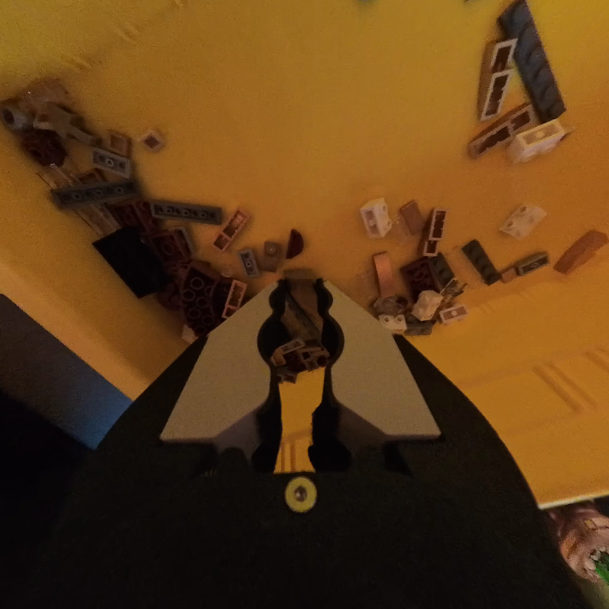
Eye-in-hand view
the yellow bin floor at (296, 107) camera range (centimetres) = 11.5
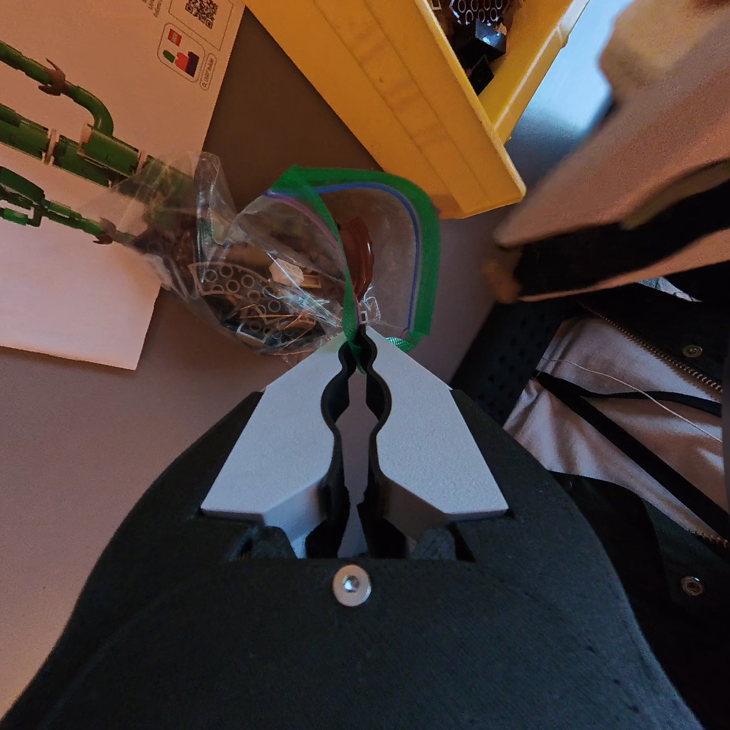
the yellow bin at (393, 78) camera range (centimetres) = 14.0
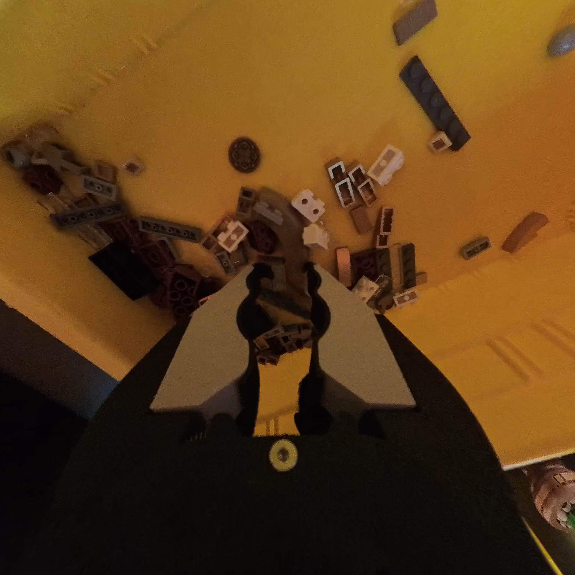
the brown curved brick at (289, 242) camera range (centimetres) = 13.7
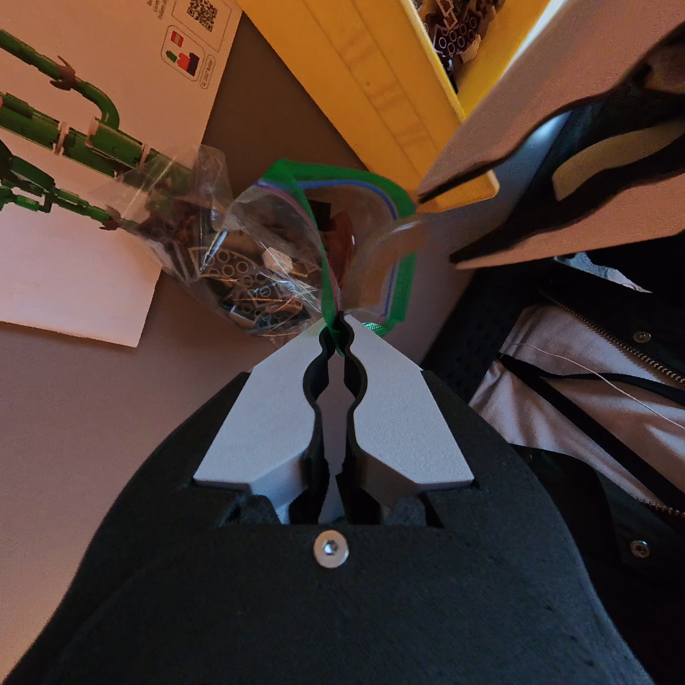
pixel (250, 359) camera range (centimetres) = 21.7
